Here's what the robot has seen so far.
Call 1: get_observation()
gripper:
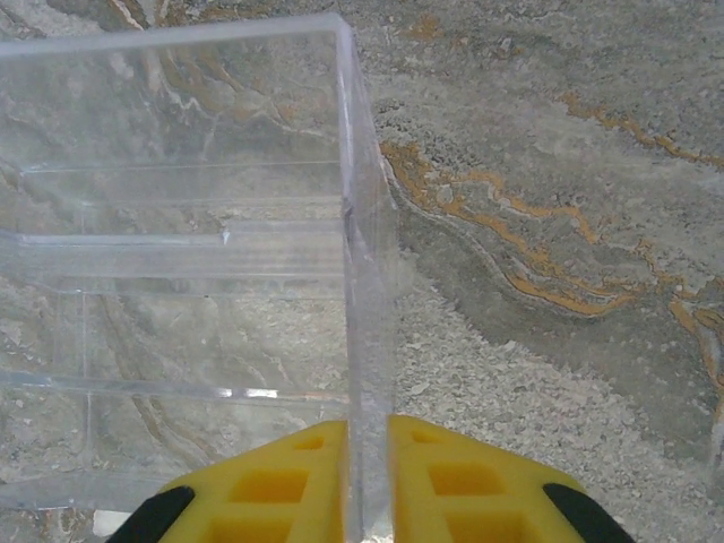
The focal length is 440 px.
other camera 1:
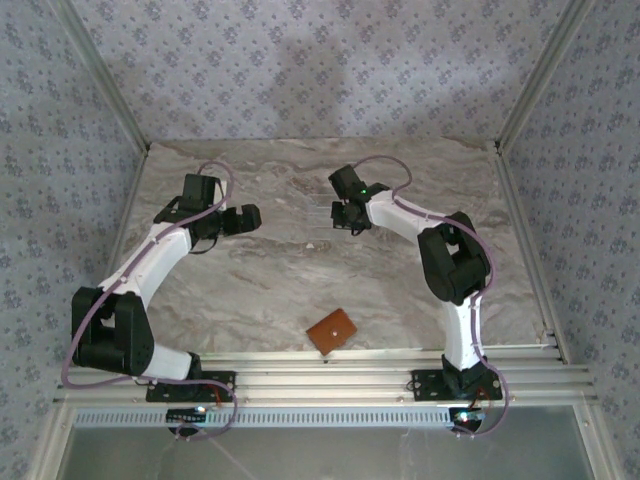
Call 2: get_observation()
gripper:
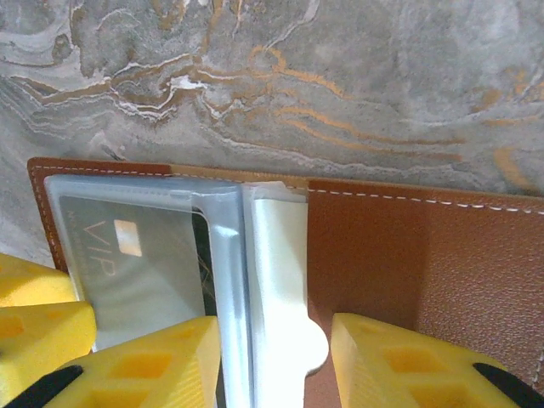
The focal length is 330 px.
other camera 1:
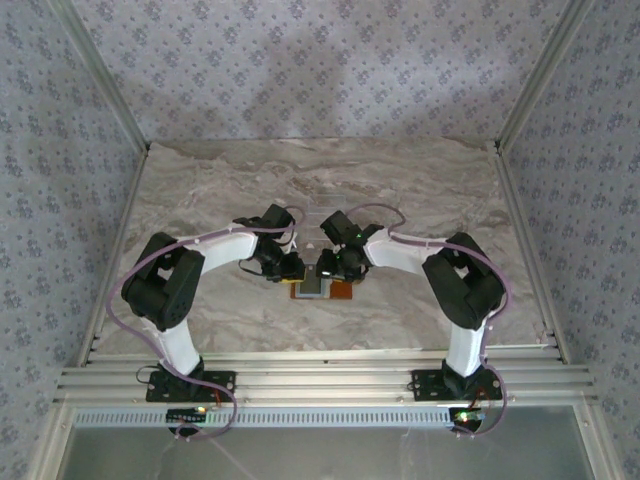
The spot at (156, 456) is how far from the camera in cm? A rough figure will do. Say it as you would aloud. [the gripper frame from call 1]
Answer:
fifteen centimetres
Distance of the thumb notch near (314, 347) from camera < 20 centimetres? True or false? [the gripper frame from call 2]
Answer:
true
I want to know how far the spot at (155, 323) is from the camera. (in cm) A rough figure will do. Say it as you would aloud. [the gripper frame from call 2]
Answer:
ten centimetres
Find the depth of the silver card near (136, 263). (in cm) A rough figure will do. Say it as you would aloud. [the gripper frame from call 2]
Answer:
ten centimetres
